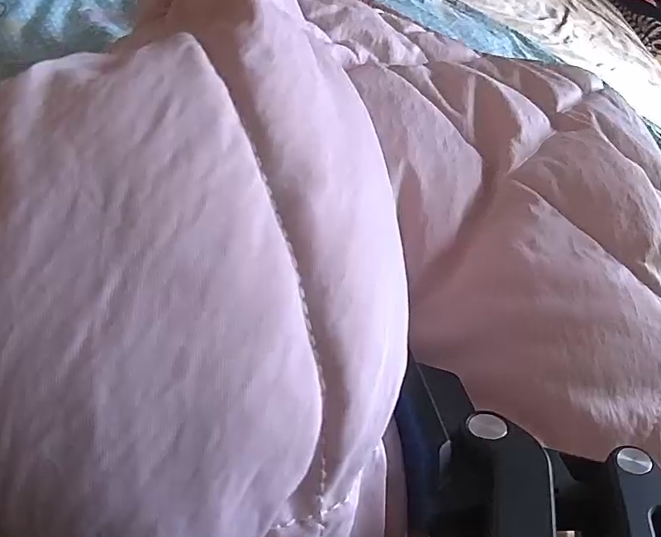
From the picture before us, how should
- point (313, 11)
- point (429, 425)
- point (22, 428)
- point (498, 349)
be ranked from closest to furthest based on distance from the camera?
point (22, 428)
point (429, 425)
point (498, 349)
point (313, 11)

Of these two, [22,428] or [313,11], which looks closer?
[22,428]

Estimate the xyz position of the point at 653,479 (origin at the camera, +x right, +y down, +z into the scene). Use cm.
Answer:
(5.4, 3.6, 6.7)

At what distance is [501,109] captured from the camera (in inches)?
6.47

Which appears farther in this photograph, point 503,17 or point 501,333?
point 503,17

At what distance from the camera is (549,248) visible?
12.7 cm

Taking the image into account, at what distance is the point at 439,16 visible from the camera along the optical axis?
501mm

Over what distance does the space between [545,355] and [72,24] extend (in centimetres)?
31.6

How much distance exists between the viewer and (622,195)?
146mm

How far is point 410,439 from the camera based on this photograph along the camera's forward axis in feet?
0.269

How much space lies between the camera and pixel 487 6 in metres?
0.636

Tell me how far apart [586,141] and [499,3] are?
64.0cm

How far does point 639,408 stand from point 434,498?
0.236 feet

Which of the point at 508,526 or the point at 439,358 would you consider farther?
the point at 439,358

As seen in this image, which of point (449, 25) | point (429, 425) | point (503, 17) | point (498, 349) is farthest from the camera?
point (503, 17)

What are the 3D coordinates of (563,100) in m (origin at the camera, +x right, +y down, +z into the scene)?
(0.102, -0.069, 0.195)

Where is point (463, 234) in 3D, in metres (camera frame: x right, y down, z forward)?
(0.034, -0.008, 0.128)

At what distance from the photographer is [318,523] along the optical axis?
7.0 cm

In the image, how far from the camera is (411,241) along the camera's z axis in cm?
12.2

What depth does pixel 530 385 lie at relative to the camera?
10.6 centimetres

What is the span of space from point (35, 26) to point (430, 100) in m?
0.255

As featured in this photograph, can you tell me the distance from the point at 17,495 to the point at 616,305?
134mm

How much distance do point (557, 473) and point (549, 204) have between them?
88 millimetres
